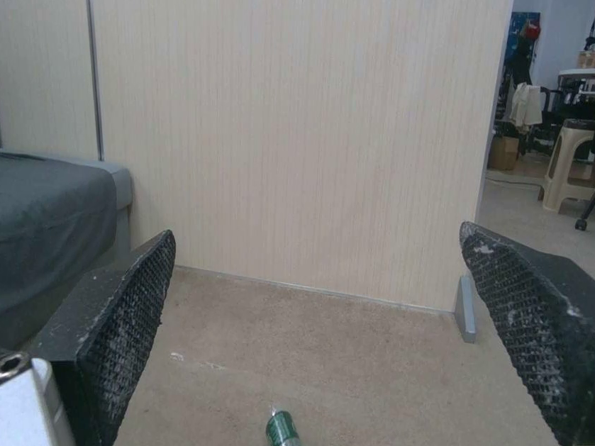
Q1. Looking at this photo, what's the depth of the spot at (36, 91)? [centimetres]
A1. approximately 116.4 centimetres

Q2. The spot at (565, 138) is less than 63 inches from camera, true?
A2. no

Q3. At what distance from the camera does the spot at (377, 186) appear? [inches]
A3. approximately 40.2 inches

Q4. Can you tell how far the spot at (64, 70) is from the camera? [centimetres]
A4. approximately 112.7 centimetres

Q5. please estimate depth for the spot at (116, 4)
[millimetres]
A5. approximately 1042 millimetres

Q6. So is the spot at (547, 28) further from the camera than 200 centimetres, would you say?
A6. yes

